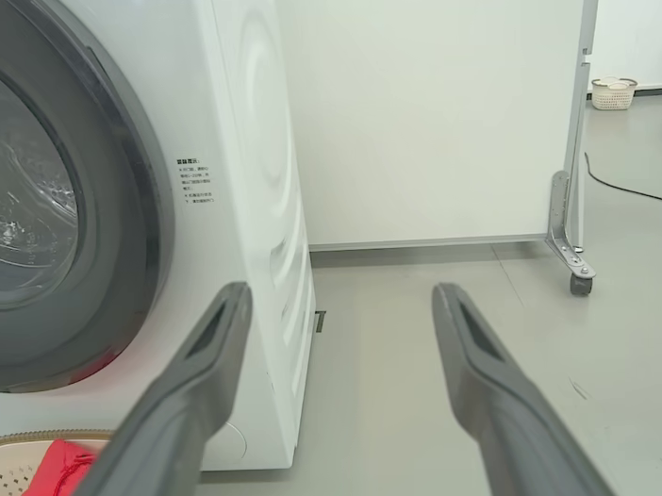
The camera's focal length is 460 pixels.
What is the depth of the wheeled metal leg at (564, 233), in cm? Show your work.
Real size ≈ 27.1 cm
Edges: (551, 182), (580, 295)
Size in the image = √((580 − 551)² + (295 − 182)²) = 117 px
Depth = focal length × real size / size in the image = 460 × 27.1 / 117 = 106.5 cm
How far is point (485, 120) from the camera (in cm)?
99.6
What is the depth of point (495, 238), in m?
1.132
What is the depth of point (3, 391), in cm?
55.2
